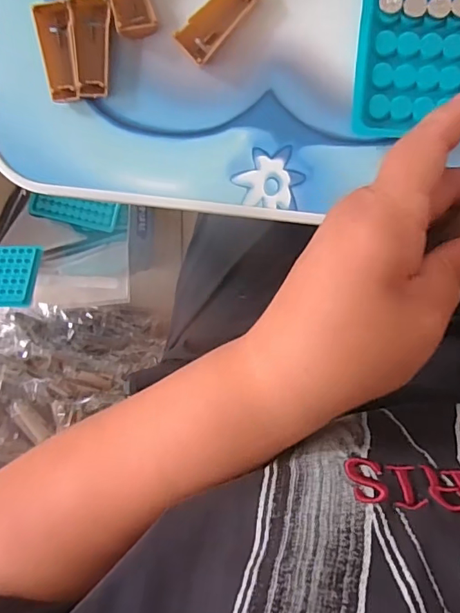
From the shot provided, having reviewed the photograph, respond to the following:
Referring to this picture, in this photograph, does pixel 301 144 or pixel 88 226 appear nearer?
pixel 301 144

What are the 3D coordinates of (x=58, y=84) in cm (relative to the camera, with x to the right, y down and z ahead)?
(-9.3, -12.2, 26.1)

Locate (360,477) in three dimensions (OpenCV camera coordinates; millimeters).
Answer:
(49, 64, 181)

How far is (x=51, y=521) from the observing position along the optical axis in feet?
0.694

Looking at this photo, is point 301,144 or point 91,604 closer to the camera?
point 91,604

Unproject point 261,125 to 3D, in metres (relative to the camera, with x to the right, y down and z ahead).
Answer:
(0.018, -0.099, 0.258)

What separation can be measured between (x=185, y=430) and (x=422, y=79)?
209 millimetres

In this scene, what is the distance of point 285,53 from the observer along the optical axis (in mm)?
250

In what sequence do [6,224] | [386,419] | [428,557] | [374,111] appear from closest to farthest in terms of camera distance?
1. [428,557]
2. [386,419]
3. [374,111]
4. [6,224]

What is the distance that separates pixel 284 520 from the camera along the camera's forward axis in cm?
16.9

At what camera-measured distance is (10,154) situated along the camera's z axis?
0.279 metres

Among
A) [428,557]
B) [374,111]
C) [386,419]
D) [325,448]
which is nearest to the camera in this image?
[428,557]

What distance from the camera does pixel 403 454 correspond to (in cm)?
19.3

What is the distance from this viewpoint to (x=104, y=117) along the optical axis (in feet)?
0.884

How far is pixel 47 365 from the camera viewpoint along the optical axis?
0.652 metres

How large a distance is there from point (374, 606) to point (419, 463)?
0.059 m

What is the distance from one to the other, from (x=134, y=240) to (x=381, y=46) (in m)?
0.523

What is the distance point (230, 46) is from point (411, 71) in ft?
0.314

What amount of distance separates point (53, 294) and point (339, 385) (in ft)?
2.508

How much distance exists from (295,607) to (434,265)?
130 mm

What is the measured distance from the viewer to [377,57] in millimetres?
243

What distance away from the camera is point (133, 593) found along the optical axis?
6.52 inches

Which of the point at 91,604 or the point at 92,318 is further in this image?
the point at 92,318
